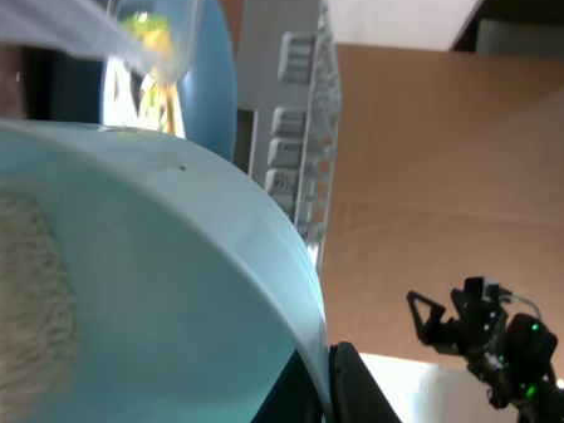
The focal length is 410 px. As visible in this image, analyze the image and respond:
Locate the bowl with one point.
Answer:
[167,293]

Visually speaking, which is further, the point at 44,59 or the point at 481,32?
the point at 481,32

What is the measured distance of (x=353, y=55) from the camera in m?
1.062

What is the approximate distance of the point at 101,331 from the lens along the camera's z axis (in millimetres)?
157

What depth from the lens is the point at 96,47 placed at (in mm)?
152

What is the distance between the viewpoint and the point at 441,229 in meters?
1.027

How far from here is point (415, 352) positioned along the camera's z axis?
41.32 inches

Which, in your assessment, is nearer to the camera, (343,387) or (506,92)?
(343,387)

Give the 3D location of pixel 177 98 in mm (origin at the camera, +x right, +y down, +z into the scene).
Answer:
(-81, -88, 329)

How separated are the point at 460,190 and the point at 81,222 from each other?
3.368 feet

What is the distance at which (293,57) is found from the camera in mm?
521

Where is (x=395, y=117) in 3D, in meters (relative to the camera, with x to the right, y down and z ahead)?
(0.297, -0.246, 1.048)

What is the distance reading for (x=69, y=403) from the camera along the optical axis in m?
0.150

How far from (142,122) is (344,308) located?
897 millimetres

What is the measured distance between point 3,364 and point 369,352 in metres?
1.049

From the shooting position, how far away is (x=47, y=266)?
142 millimetres

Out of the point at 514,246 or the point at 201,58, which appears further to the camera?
the point at 514,246

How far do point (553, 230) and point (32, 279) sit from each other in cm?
113.7
